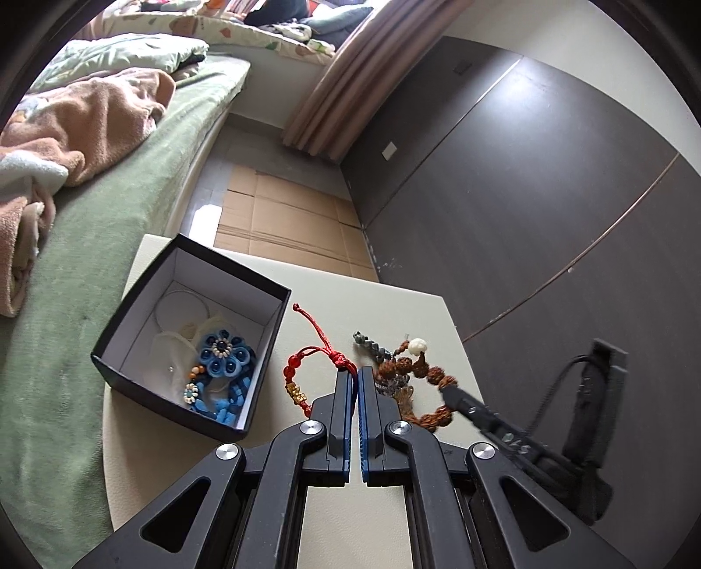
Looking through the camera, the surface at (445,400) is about 228 mm away.
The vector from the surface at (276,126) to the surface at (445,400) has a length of 1716 mm.
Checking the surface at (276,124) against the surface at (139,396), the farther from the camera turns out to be the surface at (276,124).
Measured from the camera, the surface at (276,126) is 1347 mm away.
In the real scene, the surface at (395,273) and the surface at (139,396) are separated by 1021 mm, point to point.
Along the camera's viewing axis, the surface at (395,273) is 1076 mm out.
